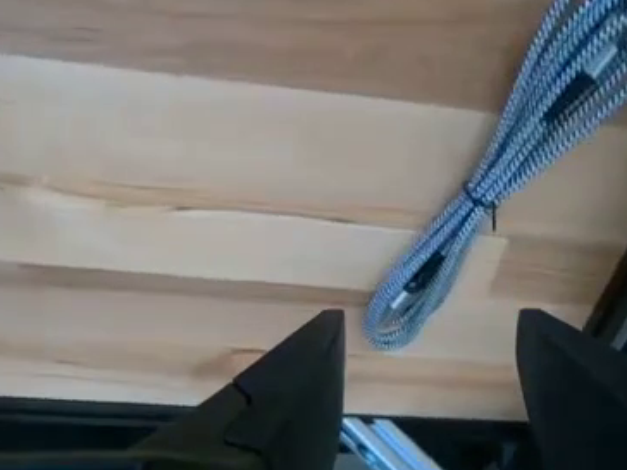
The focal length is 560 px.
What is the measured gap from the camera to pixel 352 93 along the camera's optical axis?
0.617 feet

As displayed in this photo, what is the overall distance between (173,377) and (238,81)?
7.13 inches

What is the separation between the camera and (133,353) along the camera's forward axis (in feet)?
0.97

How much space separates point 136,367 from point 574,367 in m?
0.27

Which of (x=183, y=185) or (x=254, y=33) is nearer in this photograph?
(x=254, y=33)

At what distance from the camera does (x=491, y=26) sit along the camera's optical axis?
16.8cm

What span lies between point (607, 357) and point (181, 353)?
9.71 inches

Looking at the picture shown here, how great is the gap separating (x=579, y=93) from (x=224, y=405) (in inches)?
5.74

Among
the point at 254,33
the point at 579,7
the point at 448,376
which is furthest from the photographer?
the point at 448,376

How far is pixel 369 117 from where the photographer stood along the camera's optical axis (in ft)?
0.64

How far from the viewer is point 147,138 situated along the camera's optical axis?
0.677 ft

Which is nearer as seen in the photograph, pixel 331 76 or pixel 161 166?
pixel 331 76

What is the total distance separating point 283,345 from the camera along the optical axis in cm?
8.8

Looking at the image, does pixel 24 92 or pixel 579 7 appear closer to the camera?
pixel 579 7

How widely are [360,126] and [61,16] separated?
98 mm

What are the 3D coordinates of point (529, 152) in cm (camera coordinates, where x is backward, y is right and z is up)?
(-17.8, 7.2, 2.8)

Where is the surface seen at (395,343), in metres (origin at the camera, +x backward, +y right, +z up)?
(-0.255, 0.038, -0.050)

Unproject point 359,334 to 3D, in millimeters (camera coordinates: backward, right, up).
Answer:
(-273, 23, -49)

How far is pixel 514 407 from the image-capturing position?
304 millimetres

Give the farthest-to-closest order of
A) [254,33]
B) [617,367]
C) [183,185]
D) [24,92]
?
[183,185]
[24,92]
[254,33]
[617,367]

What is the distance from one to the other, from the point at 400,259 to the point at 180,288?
0.10m

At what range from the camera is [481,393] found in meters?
0.30

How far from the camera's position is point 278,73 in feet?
0.61
